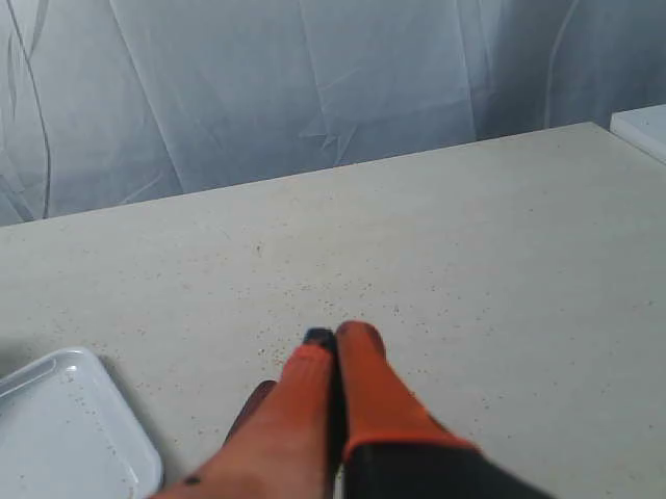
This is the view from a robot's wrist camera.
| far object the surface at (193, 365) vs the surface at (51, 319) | the surface at (51, 319) |
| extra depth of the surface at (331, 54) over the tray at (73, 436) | 0.351m |
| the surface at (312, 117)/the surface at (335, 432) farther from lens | the surface at (312, 117) |
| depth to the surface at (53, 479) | 0.333m |
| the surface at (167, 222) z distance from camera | 0.630m |
